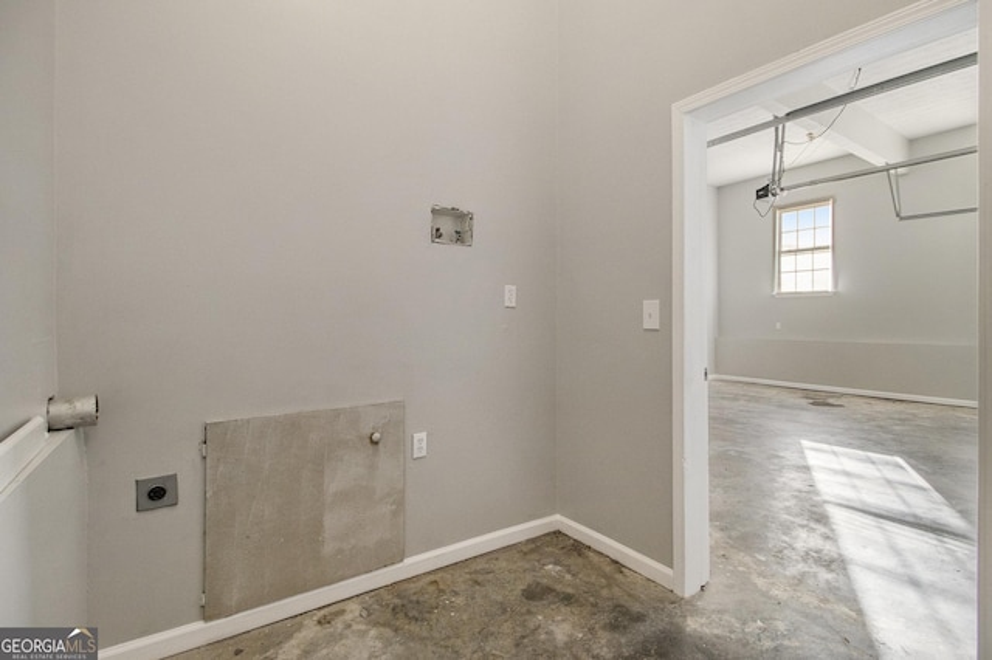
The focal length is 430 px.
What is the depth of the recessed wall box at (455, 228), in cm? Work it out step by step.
Edge pixels: (430, 225), (474, 225)
Actual size ≈ 20.9 cm
Size in the image = 474 - 430 = 44 px
Depth = focal length × actual size / size in the image = 430 × 20.9 / 44 = 204.2 cm
